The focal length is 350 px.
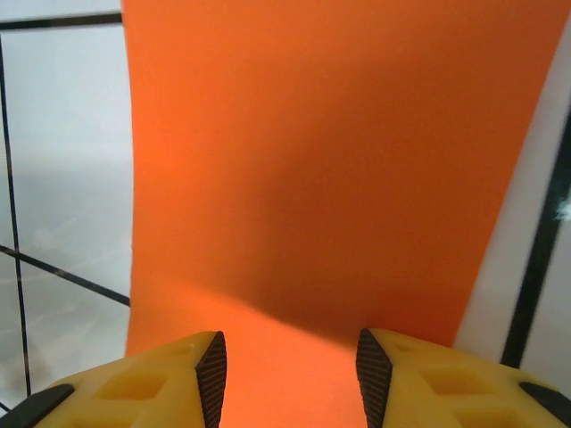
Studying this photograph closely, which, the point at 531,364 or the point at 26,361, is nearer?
the point at 531,364

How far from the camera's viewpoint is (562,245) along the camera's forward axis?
0.070 metres

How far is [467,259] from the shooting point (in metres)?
0.079

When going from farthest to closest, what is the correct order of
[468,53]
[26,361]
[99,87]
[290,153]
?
1. [26,361]
2. [99,87]
3. [290,153]
4. [468,53]

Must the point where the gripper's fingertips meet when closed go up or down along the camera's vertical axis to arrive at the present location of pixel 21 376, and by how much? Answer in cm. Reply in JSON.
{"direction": "down", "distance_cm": 5.1}

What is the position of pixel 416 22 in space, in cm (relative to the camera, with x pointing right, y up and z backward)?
(2.8, 4.2, -7.5)

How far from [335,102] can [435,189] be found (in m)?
0.032

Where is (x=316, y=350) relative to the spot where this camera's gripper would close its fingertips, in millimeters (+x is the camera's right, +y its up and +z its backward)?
(7, -4, -8)

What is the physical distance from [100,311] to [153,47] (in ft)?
0.345

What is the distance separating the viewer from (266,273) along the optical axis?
0.342ft

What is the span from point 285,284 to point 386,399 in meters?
0.041

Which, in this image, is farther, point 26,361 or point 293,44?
point 26,361

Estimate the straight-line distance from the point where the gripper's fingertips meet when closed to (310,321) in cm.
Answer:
1.0

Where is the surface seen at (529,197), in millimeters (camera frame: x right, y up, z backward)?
(50, 4, -72)

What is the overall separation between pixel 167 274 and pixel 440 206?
9.1 centimetres

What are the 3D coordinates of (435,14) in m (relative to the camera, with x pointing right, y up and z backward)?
(0.032, 0.043, -0.073)

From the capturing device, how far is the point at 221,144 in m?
0.104

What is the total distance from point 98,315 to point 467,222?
0.143m

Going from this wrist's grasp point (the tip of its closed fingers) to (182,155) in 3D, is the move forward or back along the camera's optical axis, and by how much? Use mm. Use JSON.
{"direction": "forward", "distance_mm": 18}

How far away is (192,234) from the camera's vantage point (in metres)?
0.115

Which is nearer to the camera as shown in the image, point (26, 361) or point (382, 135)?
point (382, 135)

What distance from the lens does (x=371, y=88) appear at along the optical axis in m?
0.082

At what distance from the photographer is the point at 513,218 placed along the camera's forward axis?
0.073 m

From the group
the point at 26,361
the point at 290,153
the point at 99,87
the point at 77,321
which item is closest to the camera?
the point at 290,153

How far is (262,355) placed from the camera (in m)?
0.110

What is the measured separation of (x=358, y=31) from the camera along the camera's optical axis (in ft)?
0.266

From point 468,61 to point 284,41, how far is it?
44mm
